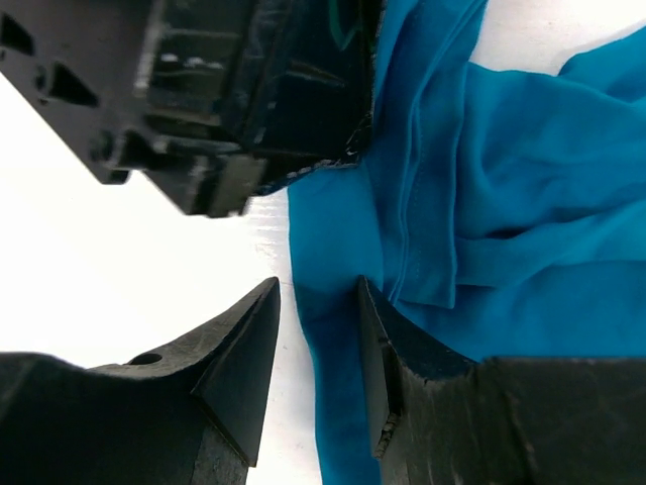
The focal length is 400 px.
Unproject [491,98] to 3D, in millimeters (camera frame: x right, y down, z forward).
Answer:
(51, -46, 127)

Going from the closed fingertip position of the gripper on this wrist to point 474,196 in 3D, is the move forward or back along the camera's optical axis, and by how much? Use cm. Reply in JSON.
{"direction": "back", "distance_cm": 2.1}

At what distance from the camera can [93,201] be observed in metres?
0.171

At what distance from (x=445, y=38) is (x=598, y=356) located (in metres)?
0.120

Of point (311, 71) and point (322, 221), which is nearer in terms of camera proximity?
point (311, 71)

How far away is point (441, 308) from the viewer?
0.475 ft

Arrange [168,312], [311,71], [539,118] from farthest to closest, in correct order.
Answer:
[168,312], [539,118], [311,71]

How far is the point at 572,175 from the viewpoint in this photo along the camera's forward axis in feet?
0.425

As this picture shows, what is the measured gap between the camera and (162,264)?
0.170 meters

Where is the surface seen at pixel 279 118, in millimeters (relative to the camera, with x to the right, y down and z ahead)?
(-12, -27, 89)

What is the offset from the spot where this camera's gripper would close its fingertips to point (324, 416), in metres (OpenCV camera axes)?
(0.003, 0.050, 0.004)

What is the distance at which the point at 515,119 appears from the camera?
0.417 ft

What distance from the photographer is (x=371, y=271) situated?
14.3 centimetres

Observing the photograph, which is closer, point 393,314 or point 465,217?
point 393,314

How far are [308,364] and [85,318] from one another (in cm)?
10.5

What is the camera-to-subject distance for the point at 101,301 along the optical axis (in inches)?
6.98

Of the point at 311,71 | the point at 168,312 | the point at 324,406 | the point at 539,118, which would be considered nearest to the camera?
the point at 311,71

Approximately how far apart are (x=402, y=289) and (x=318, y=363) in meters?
0.043

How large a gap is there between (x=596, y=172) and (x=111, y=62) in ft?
0.460

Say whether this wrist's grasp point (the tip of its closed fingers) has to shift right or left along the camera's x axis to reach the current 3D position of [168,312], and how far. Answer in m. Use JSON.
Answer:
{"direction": "left", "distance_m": 0.066}

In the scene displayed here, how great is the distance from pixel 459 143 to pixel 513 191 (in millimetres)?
24

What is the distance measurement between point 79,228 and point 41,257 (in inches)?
0.96

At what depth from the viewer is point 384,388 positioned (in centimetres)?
7.6

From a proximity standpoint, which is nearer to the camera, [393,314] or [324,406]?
[393,314]

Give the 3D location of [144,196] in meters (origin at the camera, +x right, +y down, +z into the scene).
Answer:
(-0.079, -0.019, 0.167)

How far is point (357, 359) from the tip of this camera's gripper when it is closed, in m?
0.032

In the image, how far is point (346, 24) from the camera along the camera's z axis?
0.089 m
